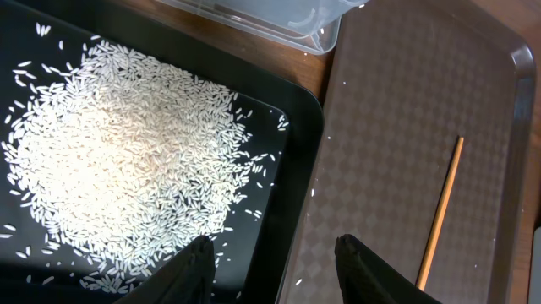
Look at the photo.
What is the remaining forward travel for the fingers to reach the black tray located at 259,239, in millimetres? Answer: 104
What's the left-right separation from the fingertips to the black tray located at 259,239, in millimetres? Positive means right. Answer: -10
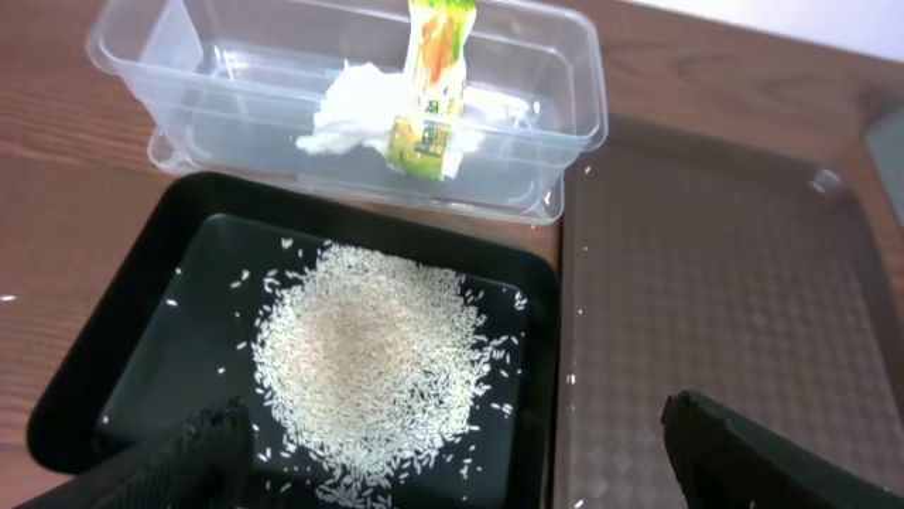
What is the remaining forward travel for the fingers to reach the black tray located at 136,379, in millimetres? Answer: 150
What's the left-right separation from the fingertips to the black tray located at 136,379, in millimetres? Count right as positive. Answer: -199
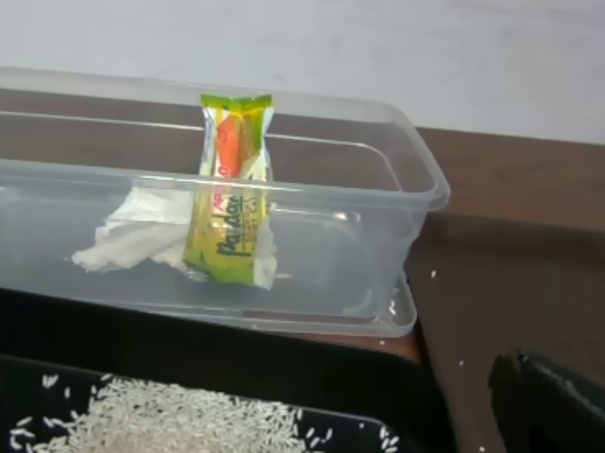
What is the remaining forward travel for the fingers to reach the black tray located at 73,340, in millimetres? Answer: 153
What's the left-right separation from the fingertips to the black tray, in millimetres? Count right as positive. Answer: -92
